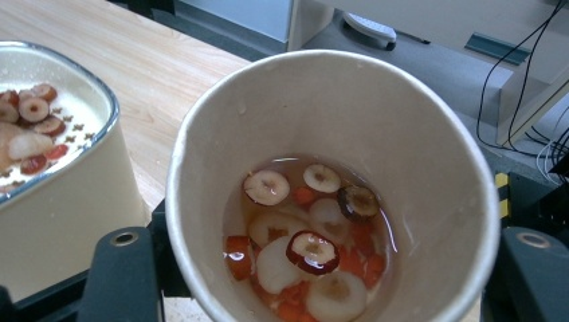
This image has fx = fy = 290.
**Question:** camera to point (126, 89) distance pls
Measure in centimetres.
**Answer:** Approx. 38.2 cm

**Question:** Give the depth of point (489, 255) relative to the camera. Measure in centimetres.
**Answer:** Approx. 6.0 cm

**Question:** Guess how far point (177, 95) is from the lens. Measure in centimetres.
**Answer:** Approx. 38.6 cm

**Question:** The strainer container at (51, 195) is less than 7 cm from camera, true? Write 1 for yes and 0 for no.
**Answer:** 0

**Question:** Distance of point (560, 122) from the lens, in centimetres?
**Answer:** Approx. 150.3 cm

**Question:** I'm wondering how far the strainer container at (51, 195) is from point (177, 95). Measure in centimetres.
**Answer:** Approx. 26.4 cm

